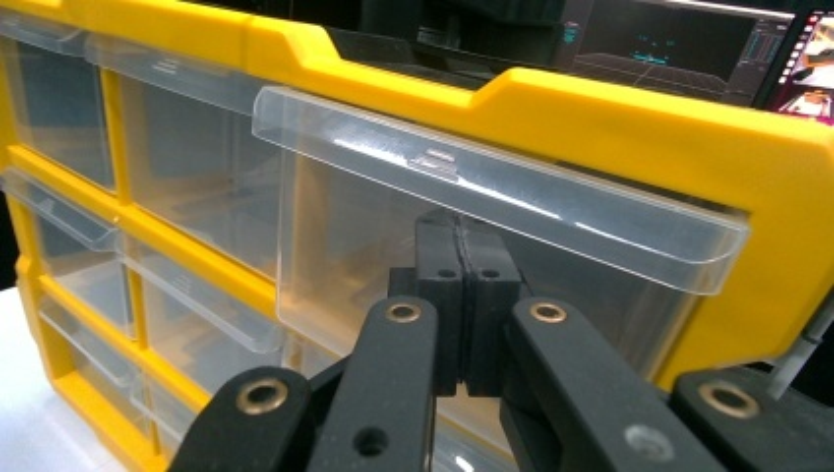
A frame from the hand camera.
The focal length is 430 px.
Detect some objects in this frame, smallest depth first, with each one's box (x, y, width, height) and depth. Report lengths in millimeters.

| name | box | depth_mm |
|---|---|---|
| clear plastic drawer | [254, 87, 493, 285] | 82 |
| clear plastic drawer | [87, 37, 194, 240] | 184 |
| yellow drawer organizer | [0, 0, 834, 470] | 188 |
| clear plastic drawer | [122, 242, 163, 151] | 218 |
| clear plastic drawer | [0, 10, 114, 179] | 233 |
| clear plastic drawer | [130, 374, 67, 86] | 253 |
| clear plastic drawer | [0, 169, 136, 169] | 269 |
| clear plastic drawer | [39, 299, 109, 136] | 270 |
| black computer monitor | [570, 0, 223, 106] | 1312 |

